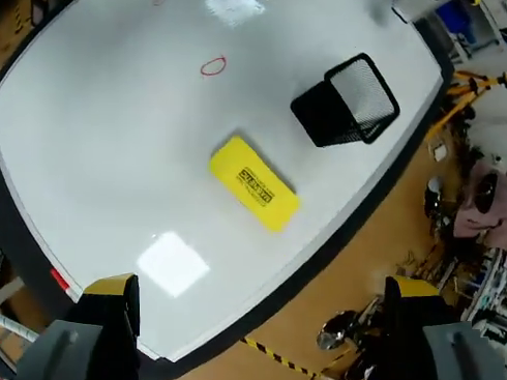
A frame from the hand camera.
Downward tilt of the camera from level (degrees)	77
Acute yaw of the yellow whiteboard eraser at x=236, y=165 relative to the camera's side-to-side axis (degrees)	46
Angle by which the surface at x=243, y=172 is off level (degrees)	4
